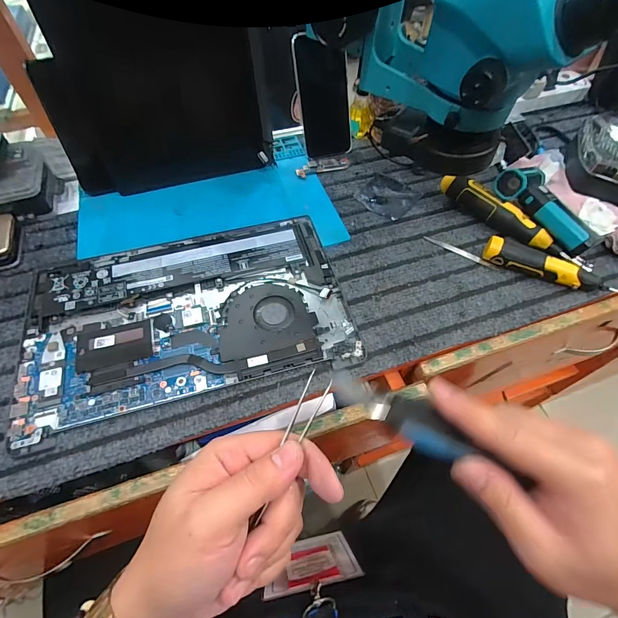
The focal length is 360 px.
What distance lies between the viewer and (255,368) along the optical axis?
1.223ft

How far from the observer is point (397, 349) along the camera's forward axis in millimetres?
398

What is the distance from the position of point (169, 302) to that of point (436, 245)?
0.35 meters

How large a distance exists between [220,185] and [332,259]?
8.74 inches

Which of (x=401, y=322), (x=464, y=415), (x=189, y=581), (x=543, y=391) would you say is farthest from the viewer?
(x=543, y=391)

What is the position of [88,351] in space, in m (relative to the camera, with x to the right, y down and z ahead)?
(-0.235, 0.046, 0.380)

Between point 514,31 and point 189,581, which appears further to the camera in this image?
point 514,31

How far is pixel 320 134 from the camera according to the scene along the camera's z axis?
568 mm

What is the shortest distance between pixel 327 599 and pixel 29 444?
30.6cm

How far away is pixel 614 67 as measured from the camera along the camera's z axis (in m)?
0.62

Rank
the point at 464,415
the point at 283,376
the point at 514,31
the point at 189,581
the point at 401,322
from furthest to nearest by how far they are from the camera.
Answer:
the point at 401,322 → the point at 283,376 → the point at 514,31 → the point at 464,415 → the point at 189,581

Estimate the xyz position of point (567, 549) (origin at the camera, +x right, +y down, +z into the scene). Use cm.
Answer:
(14.4, 13.4, 19.8)

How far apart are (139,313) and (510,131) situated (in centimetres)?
61.5

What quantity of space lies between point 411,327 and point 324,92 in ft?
1.26

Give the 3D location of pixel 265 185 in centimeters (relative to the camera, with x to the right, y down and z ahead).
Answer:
(-6.6, -18.8, 54.2)

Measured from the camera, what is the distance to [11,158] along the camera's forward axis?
0.47 m

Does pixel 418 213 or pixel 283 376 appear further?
pixel 418 213

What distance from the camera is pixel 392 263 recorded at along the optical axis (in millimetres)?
465

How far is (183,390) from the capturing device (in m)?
0.36

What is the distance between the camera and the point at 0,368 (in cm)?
38.2

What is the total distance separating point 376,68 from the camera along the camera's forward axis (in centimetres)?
35.5

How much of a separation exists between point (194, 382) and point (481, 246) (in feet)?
1.32

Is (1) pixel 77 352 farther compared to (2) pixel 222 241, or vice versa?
(2) pixel 222 241
